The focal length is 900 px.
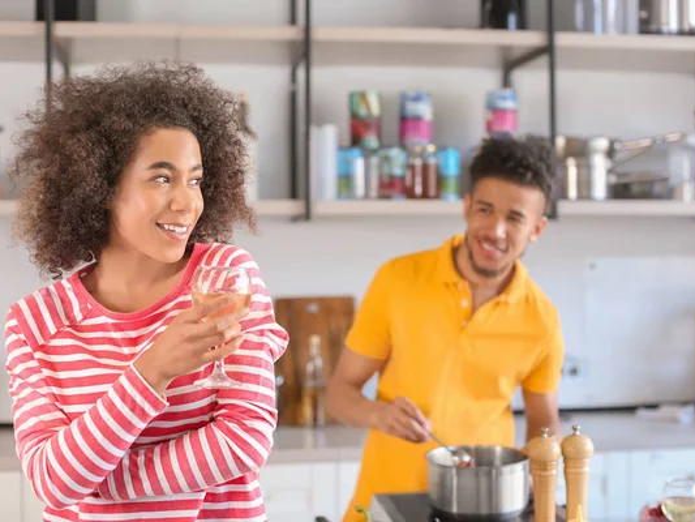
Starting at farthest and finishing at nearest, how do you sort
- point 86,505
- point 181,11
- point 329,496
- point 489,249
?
point 181,11, point 329,496, point 489,249, point 86,505

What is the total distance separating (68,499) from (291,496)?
4.64 feet

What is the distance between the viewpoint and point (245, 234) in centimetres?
276

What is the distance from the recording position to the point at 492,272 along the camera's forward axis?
183 cm

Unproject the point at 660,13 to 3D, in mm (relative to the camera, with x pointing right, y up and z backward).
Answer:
(924, 729, -2669)

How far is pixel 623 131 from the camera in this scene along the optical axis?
2984mm

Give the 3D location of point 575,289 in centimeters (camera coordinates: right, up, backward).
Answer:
(75, -9, -295)

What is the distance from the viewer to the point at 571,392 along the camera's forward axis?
9.60ft

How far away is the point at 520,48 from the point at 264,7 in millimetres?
804

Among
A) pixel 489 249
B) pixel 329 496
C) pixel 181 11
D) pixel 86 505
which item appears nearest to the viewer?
pixel 86 505

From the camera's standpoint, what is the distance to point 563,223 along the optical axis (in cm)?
294

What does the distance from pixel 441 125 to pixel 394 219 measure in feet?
1.10

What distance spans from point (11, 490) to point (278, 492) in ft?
2.18

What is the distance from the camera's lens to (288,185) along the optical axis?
9.24 ft

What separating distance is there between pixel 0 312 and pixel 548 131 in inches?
70.8

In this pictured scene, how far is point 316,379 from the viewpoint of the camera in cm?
270

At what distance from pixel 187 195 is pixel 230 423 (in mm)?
265

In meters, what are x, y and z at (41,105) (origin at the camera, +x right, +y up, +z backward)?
(-0.43, 0.22, -1.26)

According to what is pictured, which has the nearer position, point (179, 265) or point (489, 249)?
point (179, 265)

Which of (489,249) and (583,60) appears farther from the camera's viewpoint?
(583,60)

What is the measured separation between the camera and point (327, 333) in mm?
2768

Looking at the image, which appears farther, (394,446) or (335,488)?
(335,488)

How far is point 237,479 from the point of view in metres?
1.09
